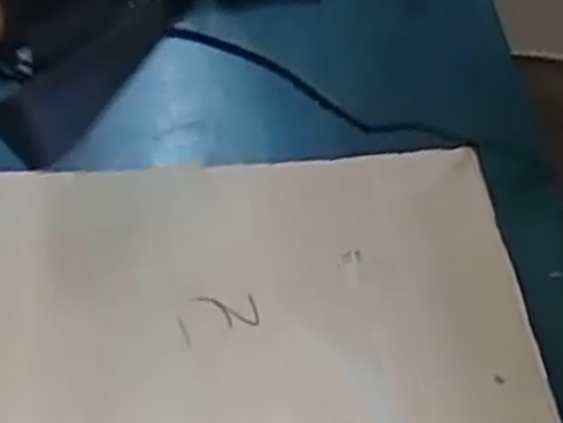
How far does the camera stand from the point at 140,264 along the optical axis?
39.1 centimetres

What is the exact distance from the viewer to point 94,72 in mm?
299

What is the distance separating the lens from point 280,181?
1.402 ft

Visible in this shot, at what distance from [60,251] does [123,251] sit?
3.0 centimetres

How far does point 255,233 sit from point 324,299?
0.045 m

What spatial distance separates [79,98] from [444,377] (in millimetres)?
189

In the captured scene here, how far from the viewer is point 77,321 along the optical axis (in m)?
0.373

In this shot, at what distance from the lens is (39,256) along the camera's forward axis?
391 mm

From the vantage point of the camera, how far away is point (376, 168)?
435mm

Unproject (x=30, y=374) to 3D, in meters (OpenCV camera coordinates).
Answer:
(-0.108, 0.070, 0.358)

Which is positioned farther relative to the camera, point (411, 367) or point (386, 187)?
point (386, 187)

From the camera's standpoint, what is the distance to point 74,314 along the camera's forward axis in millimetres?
375

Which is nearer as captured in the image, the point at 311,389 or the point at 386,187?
the point at 311,389

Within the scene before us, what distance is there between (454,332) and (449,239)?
4.8cm

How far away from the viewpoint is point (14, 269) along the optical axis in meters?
0.385

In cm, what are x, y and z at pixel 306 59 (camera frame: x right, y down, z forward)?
(1.3, -8.8, 53.2)

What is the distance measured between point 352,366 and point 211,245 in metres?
0.086

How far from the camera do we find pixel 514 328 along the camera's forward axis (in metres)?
0.385

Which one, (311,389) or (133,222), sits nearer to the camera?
(311,389)

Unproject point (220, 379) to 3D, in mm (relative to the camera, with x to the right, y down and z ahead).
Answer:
(-26, 72, 362)
